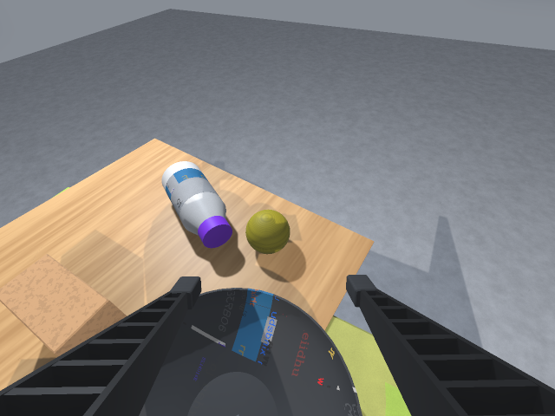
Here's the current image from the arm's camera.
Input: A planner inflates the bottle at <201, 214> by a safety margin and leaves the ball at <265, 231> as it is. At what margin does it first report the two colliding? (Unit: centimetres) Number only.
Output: 1.3
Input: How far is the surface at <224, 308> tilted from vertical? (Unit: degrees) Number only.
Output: 45
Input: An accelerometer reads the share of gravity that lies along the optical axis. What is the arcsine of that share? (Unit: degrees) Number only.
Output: 47
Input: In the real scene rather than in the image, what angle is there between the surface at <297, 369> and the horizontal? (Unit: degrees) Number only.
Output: 34
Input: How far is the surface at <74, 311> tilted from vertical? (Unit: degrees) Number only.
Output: 90
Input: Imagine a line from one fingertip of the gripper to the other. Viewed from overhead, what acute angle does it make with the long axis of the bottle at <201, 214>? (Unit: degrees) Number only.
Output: 58
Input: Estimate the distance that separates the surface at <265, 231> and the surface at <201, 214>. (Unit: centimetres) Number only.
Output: 6.5
